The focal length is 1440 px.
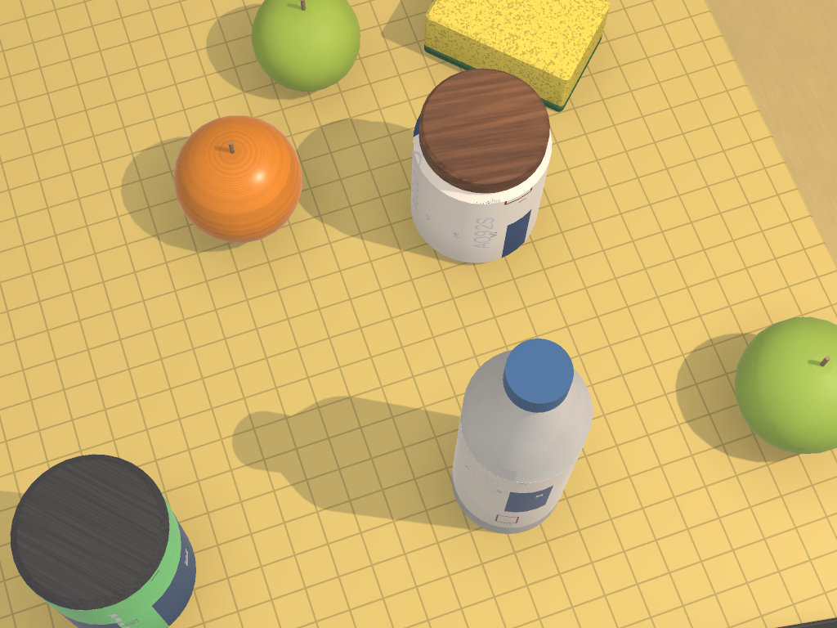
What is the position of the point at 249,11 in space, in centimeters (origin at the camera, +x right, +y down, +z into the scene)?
(-10.6, -19.0, 90.2)

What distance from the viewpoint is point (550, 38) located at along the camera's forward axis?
85.2 cm

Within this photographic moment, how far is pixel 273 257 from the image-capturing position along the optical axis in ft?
2.76

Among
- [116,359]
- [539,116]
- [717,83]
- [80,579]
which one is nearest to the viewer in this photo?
[80,579]

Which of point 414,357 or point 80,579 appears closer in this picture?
point 80,579

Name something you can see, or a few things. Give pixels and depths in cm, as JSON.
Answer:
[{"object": "jar", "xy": [479, 164], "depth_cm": 74.9}, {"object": "can", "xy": [103, 545], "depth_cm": 66.6}]

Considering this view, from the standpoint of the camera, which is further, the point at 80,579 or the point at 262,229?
the point at 262,229

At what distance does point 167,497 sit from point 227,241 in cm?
14.8

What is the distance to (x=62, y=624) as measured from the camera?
2.498ft

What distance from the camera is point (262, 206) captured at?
0.80 meters

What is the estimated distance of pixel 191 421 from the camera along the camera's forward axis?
2.636 ft

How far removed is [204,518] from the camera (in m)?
0.78

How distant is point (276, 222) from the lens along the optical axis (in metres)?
0.81

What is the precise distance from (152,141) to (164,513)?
10.98 inches

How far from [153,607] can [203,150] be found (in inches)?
9.86

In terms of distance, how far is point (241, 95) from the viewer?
34.65 inches

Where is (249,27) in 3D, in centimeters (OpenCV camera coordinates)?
(-10.6, -17.9, 89.8)

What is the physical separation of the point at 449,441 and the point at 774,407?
17.7cm
